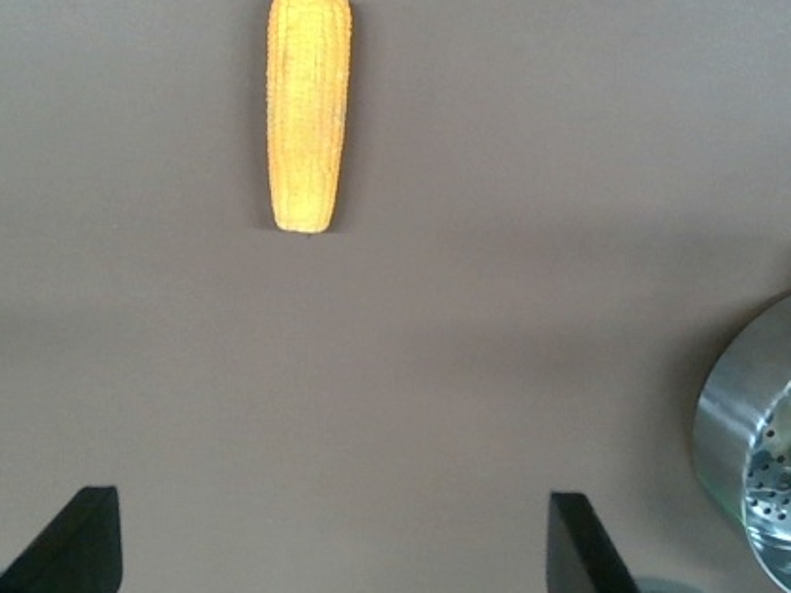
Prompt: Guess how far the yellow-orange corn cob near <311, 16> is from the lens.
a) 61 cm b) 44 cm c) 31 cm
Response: b

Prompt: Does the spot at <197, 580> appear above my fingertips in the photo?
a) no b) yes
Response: a

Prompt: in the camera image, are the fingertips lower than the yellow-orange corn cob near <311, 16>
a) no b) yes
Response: b

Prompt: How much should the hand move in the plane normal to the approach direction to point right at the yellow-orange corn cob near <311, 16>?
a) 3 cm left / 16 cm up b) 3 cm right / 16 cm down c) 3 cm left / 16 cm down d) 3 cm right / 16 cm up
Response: a

